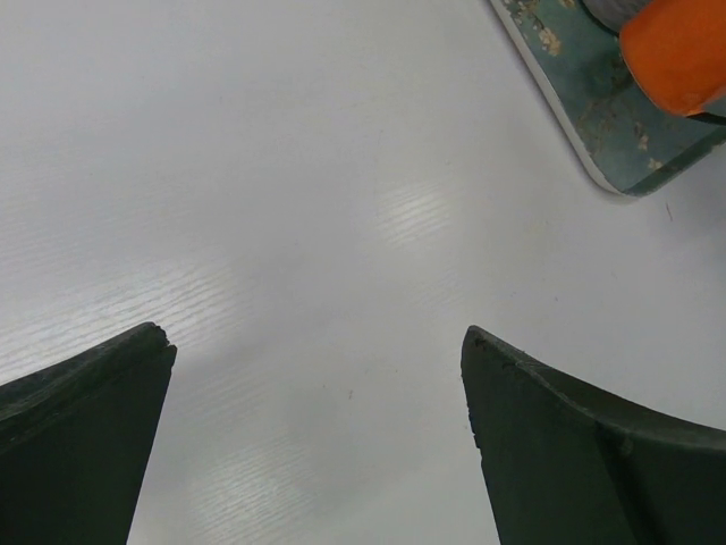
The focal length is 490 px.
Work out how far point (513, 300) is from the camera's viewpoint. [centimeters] about 38.6 centimeters
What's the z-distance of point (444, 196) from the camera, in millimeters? about 379 millimeters
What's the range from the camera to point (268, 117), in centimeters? about 33.8 centimeters
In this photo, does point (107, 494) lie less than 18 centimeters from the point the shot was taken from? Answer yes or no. yes
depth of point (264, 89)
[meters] about 0.341 meters
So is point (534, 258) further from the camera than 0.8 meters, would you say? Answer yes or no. no
